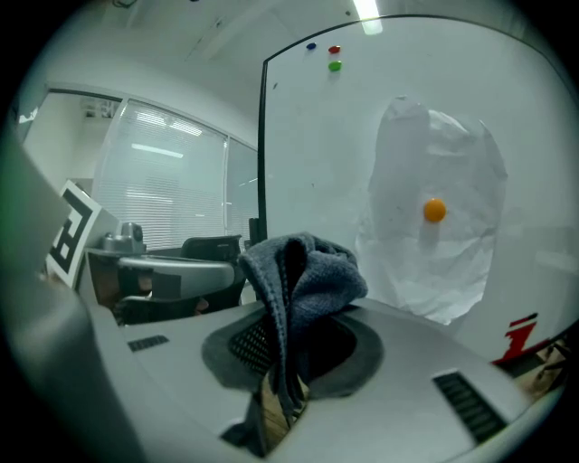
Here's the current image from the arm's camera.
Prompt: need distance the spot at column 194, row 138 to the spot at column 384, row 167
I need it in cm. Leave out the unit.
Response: 182.0

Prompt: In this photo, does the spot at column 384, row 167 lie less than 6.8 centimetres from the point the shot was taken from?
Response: No

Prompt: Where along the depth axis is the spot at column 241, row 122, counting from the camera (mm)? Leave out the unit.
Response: 1609

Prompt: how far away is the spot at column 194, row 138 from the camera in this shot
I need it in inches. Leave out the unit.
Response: 44.3

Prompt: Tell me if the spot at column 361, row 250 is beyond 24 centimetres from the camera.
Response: No

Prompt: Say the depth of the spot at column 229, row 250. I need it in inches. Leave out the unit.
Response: 25.2

